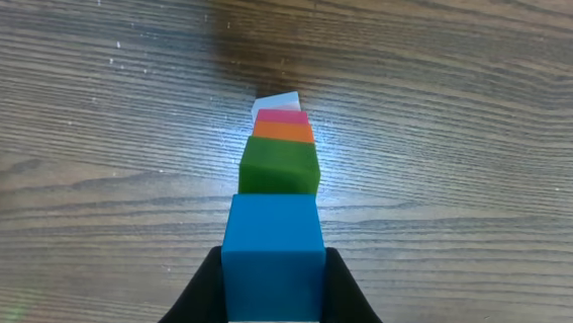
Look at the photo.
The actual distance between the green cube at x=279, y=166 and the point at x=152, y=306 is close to 21.6 cm.
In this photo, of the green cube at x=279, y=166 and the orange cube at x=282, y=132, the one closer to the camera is the green cube.
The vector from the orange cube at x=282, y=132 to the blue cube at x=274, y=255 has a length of 6.4 cm.
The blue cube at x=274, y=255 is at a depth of 8.5 cm.
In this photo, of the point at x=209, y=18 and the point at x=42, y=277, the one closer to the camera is the point at x=209, y=18.
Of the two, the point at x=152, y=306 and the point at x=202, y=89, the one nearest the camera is the point at x=202, y=89.
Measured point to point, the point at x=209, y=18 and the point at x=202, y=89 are 3.9 cm apart.
